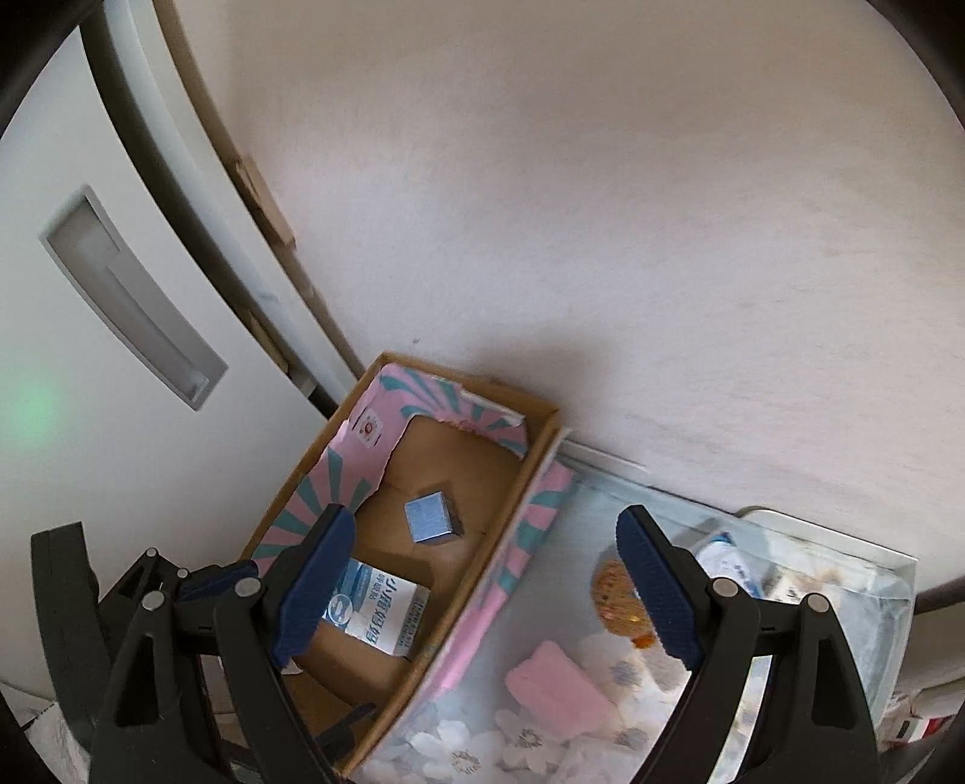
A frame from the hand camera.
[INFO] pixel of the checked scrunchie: not visible
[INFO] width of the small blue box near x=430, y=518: 41 millimetres
